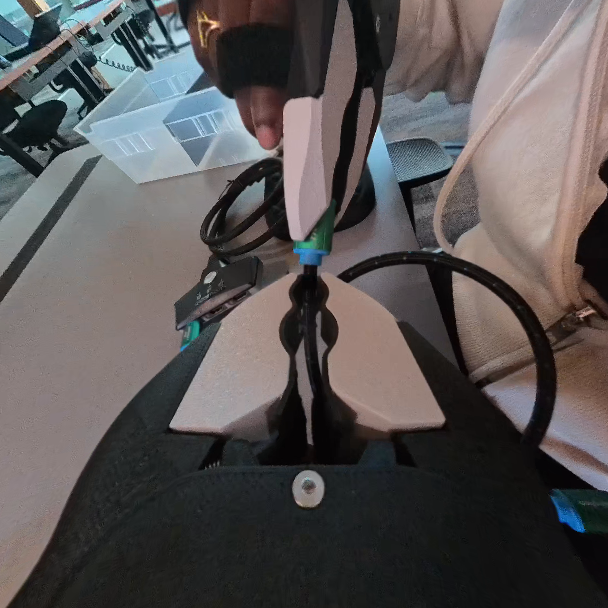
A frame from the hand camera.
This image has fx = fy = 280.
- what is distance of point 212,76 to the camera
[1] 2.5 cm
[2] 7.9 cm
[3] 14.2 cm
[4] 4.4 cm
- [3] 14.2 cm
- How far does point 366,42 lie from the point of view of this shot?
[1] 12.8 cm
[2] 8.5 cm
[3] 19.4 cm
[4] 5.6 cm
- [1] 12.8 cm
- Now determine: point 569,406 or point 205,379, which is farther from the camera?
[1] point 569,406
[2] point 205,379
- [1] point 569,406
- Give the depth of point 604,152 relative to the camera.
[1] 10.4 cm
[2] 16.5 cm
- [1] 10.4 cm
- Point 205,379 from point 212,76, distance?
[1] 42.6 cm
[2] 70.7 cm
[3] 25.6 cm
[4] 15.4 cm
- [4] 15.4 cm
- Give the depth of point 172,581 relative to the camera.
[1] 1.9 cm
[2] 0.9 cm
[3] 0.4 cm
[4] 4.1 cm
- [4] 4.1 cm
- Say the depth of point 557,529.
[1] 9.9 cm
[2] 21.0 cm
[3] 44.3 cm
[4] 4.7 cm
- [4] 4.7 cm
- Find the real distance, not the image one, between point 366,42 and point 557,529.
[1] 32.4 cm
[2] 18.3 cm
- [2] 18.3 cm
